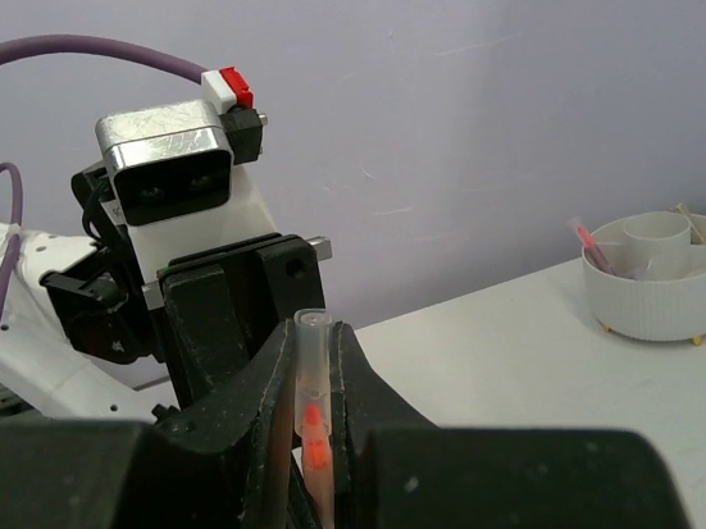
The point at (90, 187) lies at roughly 26 cm from the camera.
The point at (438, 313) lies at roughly 73 cm from the camera.
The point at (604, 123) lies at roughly 71 cm from the camera.
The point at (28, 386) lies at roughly 42 cm from the camera.
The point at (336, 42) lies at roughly 62 cm from the camera.
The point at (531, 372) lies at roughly 58 cm from the camera.
